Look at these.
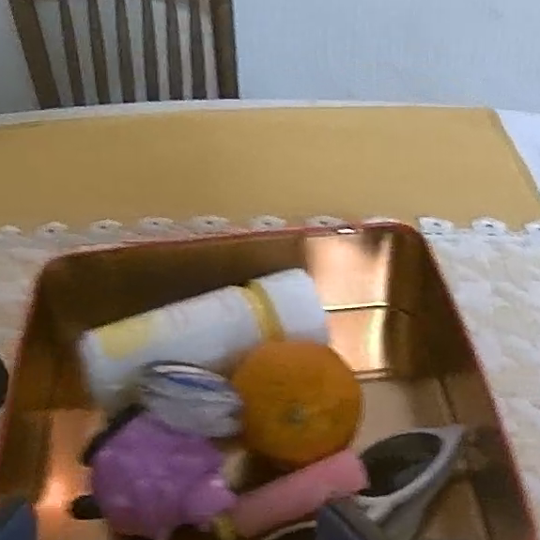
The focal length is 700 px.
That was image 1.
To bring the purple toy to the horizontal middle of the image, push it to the right.
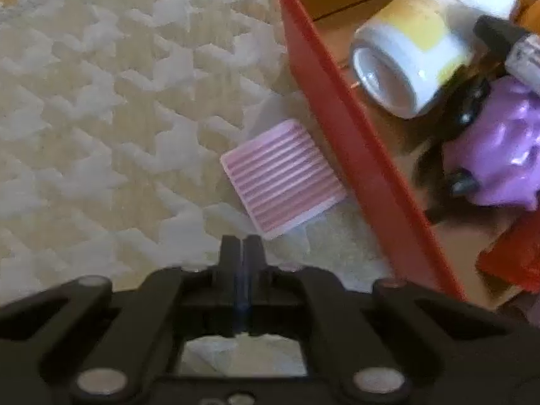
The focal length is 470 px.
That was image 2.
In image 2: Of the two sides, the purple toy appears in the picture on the right.
